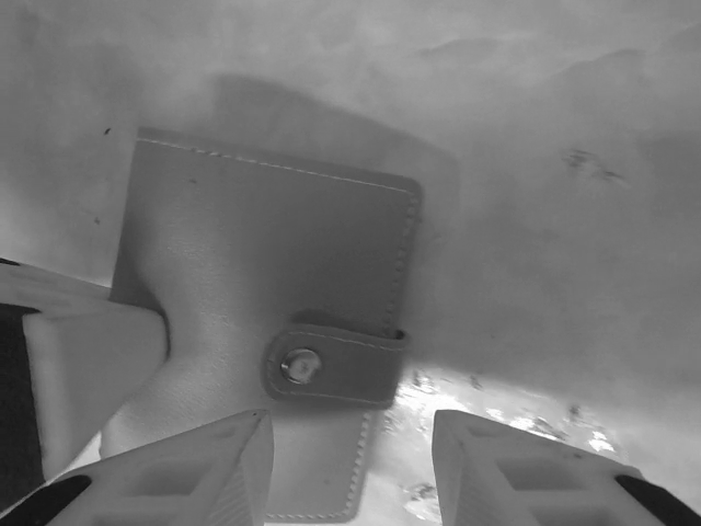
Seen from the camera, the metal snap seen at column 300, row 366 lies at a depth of 4.5 inches.
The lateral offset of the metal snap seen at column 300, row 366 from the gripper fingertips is 0.5 inches left.
